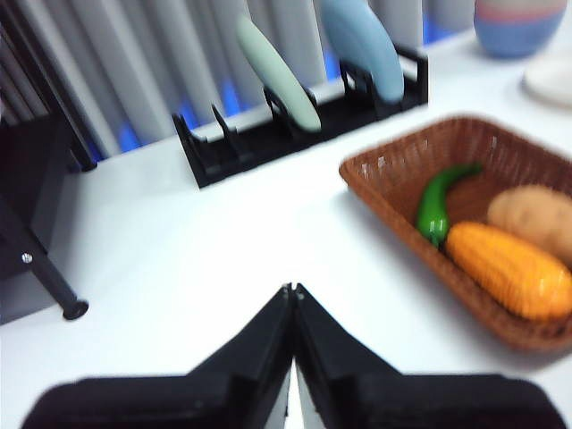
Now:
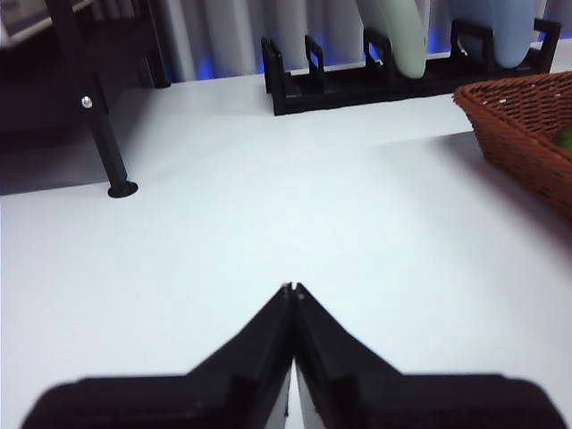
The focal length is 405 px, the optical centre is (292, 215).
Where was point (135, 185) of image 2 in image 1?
[85, 304]
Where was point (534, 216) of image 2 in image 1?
[413, 268]
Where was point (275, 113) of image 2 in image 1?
[199, 186]
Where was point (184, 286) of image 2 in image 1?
hidden
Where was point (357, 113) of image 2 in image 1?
[271, 172]
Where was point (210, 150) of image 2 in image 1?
[146, 243]
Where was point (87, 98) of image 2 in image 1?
[26, 254]
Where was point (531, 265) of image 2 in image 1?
[409, 320]
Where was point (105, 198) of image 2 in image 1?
[62, 324]
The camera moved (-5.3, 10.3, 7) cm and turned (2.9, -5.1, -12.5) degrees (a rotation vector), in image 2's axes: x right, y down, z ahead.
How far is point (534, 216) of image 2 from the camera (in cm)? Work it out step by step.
Same point in image 1: (413, 268)
Lens distortion: small
Corrected for the turn = (413, 268) rotated by (-2.9, 5.1, 12.5) degrees = (437, 321)
Parallax in y = 321 - 216 = 105 px
Pixels from centre = 321 - 215 = 106 px
Depth = (focal length * move down - pixels from centre * move ahead) / parallax = (405 * 10.3 - 106 * 7) / 105 = (4171.5 - 742) / 105 = 3429.5 / 105 = 32.7 cm
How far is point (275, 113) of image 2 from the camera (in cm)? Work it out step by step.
Same point in image 1: (199, 186)
Lens distortion: small
Corrected for the turn = (199, 186) rotated by (-2.9, 5.1, 12.5) degrees = (242, 192)
Parallax in y = 192 - 113 = 79 px
Pixels from centre = 192 - 215 = -23 px
Depth = (focal length * move down - pixels from centre * move ahead) / parallax = (405 * 10.3 - (-23) * 7) / 79 = (4171.5 - (-161)) / 79 = 4332.5 / 79 = 54.8 cm
